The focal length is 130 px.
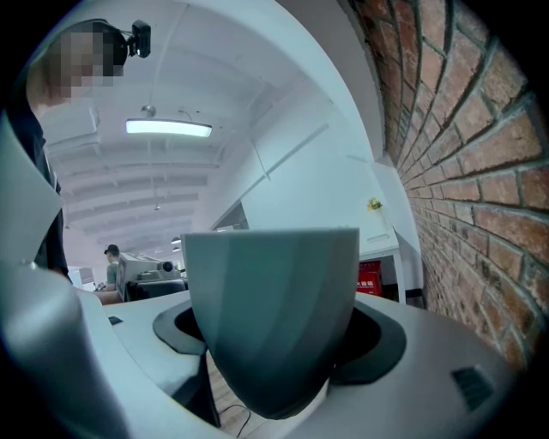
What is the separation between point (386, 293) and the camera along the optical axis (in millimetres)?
877

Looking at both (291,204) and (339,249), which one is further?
(291,204)

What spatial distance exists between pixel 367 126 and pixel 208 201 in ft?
15.71

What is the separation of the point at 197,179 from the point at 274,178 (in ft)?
10.18

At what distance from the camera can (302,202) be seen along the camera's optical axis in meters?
1.80

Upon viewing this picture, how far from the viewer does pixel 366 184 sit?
3.874 feet

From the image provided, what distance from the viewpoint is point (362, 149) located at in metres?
1.03

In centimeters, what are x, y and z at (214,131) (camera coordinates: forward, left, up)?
(223.7, 127.2, 186.7)

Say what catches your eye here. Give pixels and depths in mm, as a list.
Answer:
- cup [272, 316]: 56 mm

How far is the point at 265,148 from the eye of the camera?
6.664 feet

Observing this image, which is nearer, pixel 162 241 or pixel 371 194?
pixel 371 194

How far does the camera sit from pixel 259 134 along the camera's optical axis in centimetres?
206.6

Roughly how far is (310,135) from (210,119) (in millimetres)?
1892

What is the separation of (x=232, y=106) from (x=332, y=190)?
7.245ft

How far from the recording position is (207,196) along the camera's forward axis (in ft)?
14.20

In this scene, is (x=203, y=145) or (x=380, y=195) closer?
(x=380, y=195)

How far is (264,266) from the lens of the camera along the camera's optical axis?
5.5 centimetres

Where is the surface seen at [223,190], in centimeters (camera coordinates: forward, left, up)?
(331.4, 139.5, 82.1)
